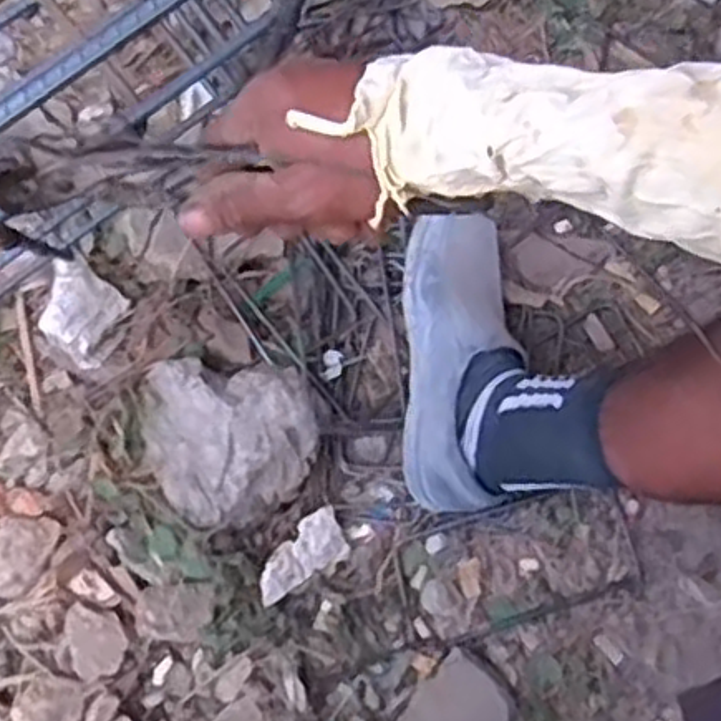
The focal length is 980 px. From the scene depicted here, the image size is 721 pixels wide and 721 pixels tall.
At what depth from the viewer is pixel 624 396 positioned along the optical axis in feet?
2.104

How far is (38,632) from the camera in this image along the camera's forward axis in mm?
849

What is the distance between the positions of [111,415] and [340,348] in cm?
20.0

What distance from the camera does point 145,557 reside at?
85.4cm

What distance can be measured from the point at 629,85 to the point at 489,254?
527mm

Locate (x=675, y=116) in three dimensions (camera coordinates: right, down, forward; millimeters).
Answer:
(114, -87, 339)

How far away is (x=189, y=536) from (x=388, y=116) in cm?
53.1

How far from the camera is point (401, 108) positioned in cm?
38.6

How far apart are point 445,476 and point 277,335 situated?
0.190 meters

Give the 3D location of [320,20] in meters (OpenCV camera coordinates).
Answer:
(-0.042, -0.355, 0.989)

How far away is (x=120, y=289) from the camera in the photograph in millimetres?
900

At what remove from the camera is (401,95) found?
388 millimetres

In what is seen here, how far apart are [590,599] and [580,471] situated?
0.184 metres

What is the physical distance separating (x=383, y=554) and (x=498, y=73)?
0.565 metres

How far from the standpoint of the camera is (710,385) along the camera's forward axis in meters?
0.580

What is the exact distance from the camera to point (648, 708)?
830 millimetres

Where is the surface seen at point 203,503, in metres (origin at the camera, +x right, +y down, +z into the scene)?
(-0.125, 0.109, 0.844)

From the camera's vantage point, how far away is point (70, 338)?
85.1 cm
